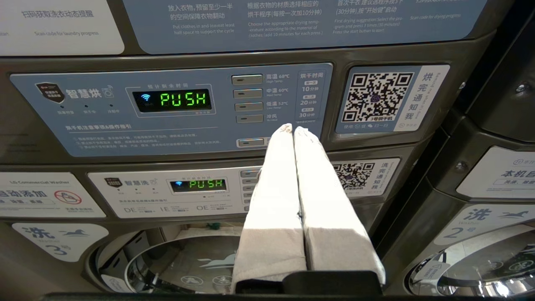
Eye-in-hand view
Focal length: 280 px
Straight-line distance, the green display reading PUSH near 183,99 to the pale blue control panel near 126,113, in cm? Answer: ~6.0 centimetres.
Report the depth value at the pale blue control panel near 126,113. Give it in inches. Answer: ~10.4 inches.
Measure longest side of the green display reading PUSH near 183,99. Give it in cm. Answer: ~6.9 centimetres.
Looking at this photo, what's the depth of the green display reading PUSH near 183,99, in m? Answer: ~0.255 metres.
